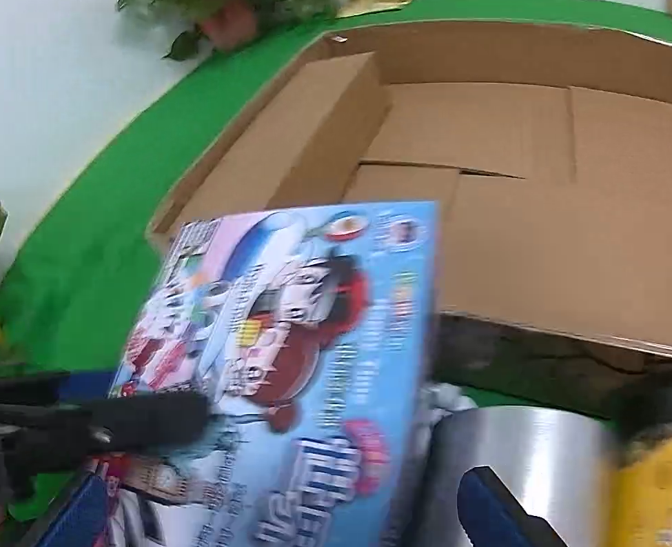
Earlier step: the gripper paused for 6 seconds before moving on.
Q1. What distance separates the surface at column 162, row 130 from the camera (mm)? Roughly is fine. Reply in plain English.
A1. Seen from the camera, the surface at column 162, row 130 lies at a depth of 743 mm.

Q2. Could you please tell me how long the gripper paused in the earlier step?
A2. The gripper paused for 6 seconds.

Q3. Next: the carton at column 589, row 179 or the surface at column 446, row 165, which is closer to the camera? Reply in plain English.
A3. Between the carton at column 589, row 179 and the surface at column 446, row 165, the one closer to the camera is the carton at column 589, row 179.

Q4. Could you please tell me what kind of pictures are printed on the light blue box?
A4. Cartoon characters

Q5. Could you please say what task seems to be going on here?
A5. The gripper seems to be handling a colourful box next to an open cardboard box.

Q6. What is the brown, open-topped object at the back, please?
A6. A cardboard box

